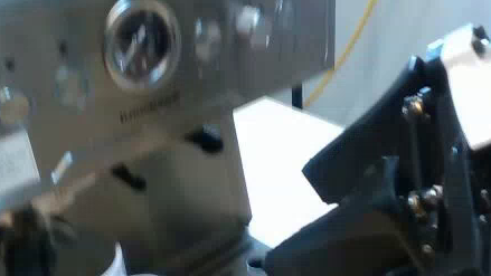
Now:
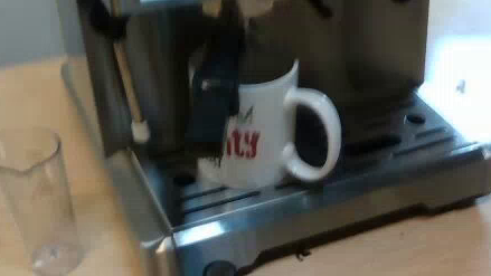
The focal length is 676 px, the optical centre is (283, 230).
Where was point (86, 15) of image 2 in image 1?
out of view
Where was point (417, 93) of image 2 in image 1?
[250, 232]
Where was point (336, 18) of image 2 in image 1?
[150, 186]
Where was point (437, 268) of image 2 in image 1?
out of view
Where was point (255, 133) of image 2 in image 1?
out of view
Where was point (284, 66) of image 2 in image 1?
[105, 259]
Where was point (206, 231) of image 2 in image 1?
out of view
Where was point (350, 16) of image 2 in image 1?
[162, 176]
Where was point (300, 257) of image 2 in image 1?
out of view
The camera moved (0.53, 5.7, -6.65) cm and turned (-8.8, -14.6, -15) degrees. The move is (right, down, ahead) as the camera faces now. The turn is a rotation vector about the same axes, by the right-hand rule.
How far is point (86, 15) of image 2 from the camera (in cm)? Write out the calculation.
In image 1: out of view, so can't triangulate
Depth ~ 48.1 cm
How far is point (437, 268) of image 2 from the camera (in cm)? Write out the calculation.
In image 1: out of view, so can't triangulate
Depth ~ 55.6 cm
